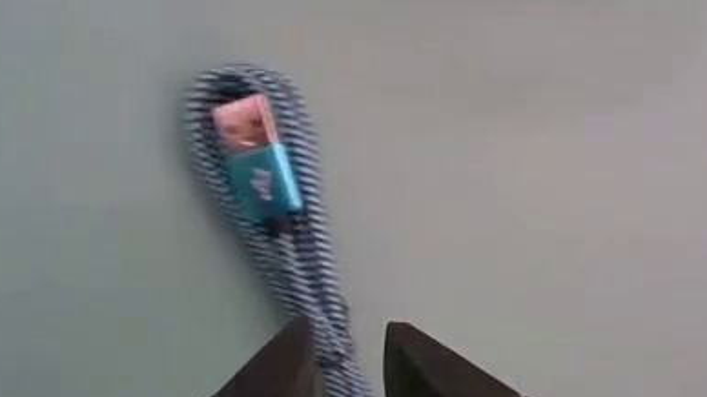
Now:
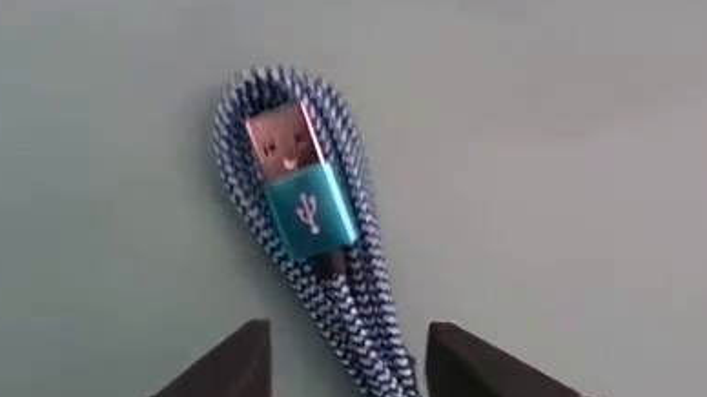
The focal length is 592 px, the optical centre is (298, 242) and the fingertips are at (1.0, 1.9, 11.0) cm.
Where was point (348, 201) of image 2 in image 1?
[295, 175]
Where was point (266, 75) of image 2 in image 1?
[231, 72]
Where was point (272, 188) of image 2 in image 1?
[232, 161]
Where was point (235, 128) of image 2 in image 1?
[203, 114]
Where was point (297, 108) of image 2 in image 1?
[255, 100]
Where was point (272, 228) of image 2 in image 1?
[232, 194]
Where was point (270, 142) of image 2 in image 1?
[232, 126]
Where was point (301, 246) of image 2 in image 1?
[256, 210]
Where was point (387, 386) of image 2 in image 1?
[322, 326]
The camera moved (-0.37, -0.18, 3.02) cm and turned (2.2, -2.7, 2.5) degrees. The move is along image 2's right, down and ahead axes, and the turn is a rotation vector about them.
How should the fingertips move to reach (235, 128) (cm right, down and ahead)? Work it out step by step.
Match in image 1: (203, 114)
Lens distortion: small, but the parallax is too slight for a reliable depth
Depth: about 12.1 cm
Right of the camera = (x - centre x) * depth / focal length = (235 - 298) * 12.1 / 592 = -1.3 cm
Down from the camera = (y - centre y) * depth / focal length = (128 - 242) * 12.1 / 592 = -2.3 cm
From the fingertips = (right, down, depth) - fingertips = (-1.3, -2.3, 12.1) - (1.0, 1.9, 11.0) = (-2.3, -4.2, 1.1) cm
Would the fingertips close on that exact spot? no
